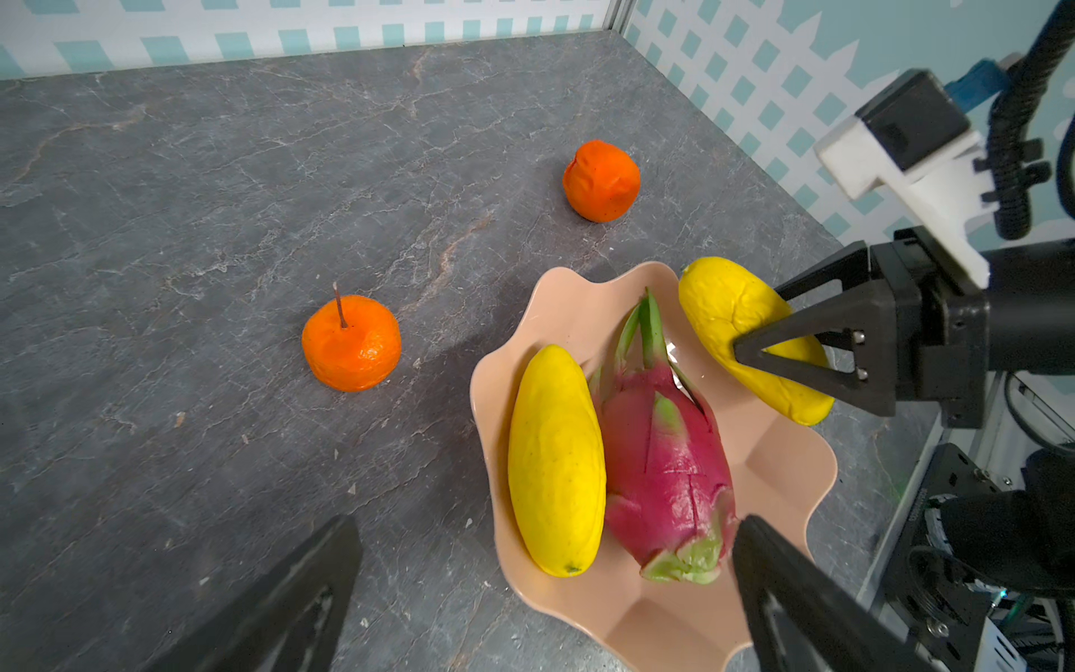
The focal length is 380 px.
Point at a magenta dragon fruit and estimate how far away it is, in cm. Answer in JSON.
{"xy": [669, 509], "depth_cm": 19.8}
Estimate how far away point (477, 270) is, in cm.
34.5
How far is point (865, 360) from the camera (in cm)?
19.3
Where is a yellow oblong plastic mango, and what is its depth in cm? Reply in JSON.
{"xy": [729, 304], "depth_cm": 24.1}
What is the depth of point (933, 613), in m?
0.291
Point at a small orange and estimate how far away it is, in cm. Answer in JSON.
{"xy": [602, 178], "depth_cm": 36.3}
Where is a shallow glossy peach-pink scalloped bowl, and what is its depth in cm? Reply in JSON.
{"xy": [669, 626], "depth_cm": 21.3}
